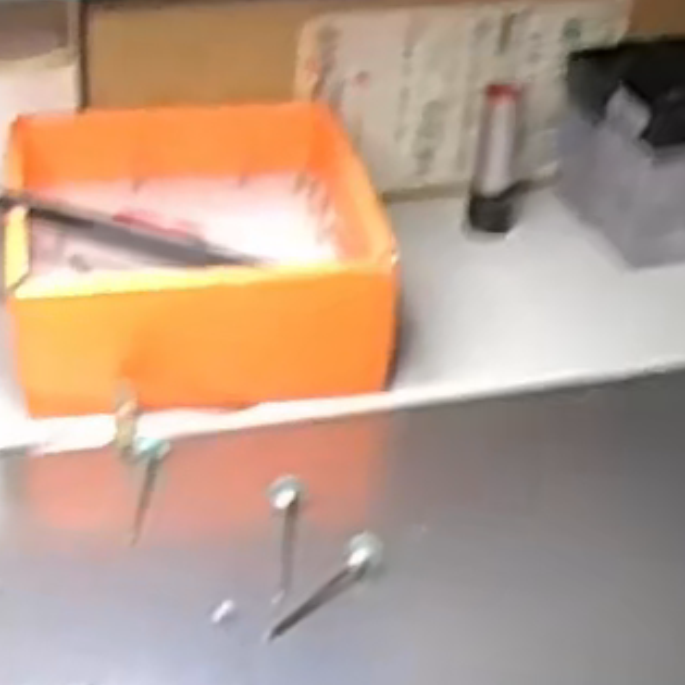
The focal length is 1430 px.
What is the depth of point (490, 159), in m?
0.539
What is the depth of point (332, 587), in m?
0.383
